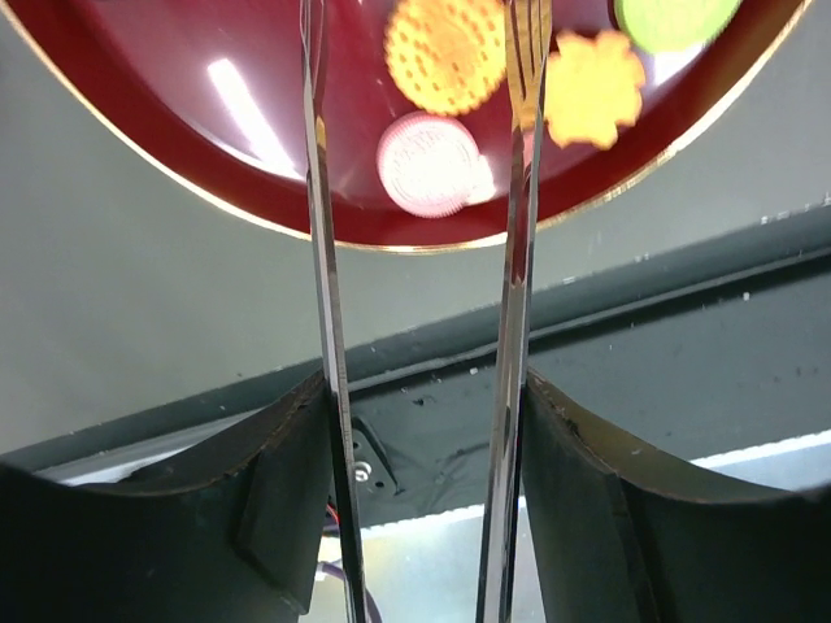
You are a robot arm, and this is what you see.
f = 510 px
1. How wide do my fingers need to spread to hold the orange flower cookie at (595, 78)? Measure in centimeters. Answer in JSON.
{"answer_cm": 3.6}
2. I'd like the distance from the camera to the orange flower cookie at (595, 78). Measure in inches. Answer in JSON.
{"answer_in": 7.6}
